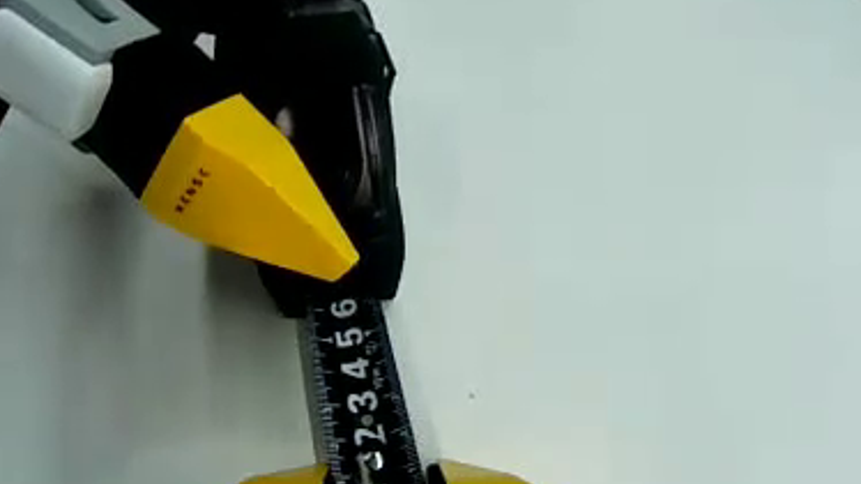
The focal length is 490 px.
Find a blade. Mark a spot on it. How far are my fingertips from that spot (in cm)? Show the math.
Where the fingertips would meet: at (380, 461), depth ≈ 12.5 cm
Blade: at (355, 388), depth ≈ 12.4 cm
Forward = object depth - fingertip depth = 12.4 - 12.5 = -0.1 cm
Right of the fingertips ≈ -0.7 cm
Down from the fingertips ≈ -2.2 cm
Total distance = √(forward² + right² + down²) = √((-0.1)² + (-0.7)² + (-2.2)²) = 2.3 cm
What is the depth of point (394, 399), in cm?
12.4
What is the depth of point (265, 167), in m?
0.098
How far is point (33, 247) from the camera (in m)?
0.180
